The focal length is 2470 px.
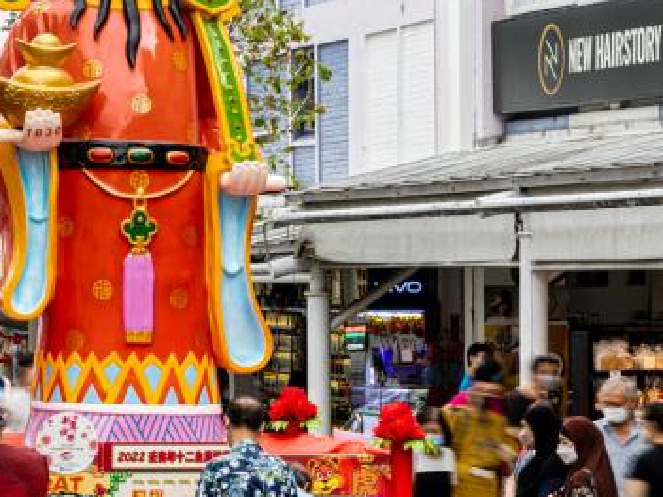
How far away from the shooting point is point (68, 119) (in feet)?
42.9

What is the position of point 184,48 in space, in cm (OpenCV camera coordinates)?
(-81, -109, 1352)

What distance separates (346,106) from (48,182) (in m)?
17.7

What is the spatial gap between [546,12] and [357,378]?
17.1 ft

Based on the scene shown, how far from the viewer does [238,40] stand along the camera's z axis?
29316 millimetres

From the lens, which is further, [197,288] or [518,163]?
[518,163]

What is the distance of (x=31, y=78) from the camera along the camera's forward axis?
42.4 feet

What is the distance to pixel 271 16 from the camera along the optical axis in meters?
29.6

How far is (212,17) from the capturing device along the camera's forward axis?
13.7 metres

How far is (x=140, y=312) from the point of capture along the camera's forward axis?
1315 centimetres

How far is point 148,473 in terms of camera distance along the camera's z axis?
469 inches

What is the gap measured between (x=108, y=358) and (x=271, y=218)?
1052 cm

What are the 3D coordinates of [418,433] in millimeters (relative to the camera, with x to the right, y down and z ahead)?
(422, 899, 12001)

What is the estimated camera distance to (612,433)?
565 inches

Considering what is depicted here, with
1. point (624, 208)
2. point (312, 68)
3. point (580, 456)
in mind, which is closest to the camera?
point (580, 456)

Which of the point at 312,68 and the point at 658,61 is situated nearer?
the point at 658,61

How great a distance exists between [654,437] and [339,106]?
58.7 feet

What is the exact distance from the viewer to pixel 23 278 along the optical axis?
42.9 feet

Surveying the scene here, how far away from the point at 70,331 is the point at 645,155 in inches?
296

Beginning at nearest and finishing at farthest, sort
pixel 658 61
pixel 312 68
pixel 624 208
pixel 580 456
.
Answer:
pixel 580 456
pixel 624 208
pixel 658 61
pixel 312 68

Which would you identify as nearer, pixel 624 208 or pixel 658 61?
pixel 624 208

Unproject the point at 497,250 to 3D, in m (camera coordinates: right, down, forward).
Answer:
(1.44, 0.02, 21.45)

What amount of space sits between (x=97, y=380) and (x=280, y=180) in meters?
1.52
